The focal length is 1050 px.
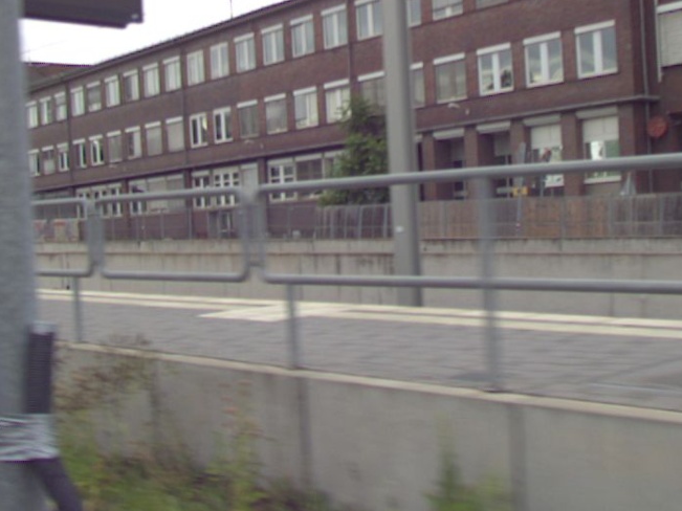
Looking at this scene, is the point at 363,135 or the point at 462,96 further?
the point at 363,135

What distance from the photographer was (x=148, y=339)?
217 inches

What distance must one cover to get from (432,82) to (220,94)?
1712cm

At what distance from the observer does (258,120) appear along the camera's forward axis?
197 ft

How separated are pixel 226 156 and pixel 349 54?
12.3 m

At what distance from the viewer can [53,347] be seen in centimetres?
644

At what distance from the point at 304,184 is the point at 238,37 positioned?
57566 millimetres

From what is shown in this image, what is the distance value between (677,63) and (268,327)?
37498 millimetres

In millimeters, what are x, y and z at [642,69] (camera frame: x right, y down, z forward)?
(11887, -7189, 41953)

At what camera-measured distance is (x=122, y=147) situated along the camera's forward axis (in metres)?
71.9

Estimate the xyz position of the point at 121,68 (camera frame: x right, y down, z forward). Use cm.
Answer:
(-1521, -1257, 7130)

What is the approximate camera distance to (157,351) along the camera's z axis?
18.3 ft

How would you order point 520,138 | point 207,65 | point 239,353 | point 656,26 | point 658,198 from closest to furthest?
point 239,353
point 658,198
point 656,26
point 520,138
point 207,65

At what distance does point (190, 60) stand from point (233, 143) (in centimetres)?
706

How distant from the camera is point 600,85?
42.8 m

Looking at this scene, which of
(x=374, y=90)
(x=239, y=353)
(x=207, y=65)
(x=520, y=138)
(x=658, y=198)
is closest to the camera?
(x=239, y=353)

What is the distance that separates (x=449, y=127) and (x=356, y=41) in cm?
795

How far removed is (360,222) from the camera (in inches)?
1937

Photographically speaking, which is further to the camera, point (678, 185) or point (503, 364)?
point (678, 185)

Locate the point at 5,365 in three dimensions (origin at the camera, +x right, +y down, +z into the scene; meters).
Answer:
(-2.05, 0.65, 6.29)

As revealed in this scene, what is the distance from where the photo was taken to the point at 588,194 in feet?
143

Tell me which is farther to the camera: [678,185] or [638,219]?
[678,185]

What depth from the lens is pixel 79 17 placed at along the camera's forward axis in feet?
29.1
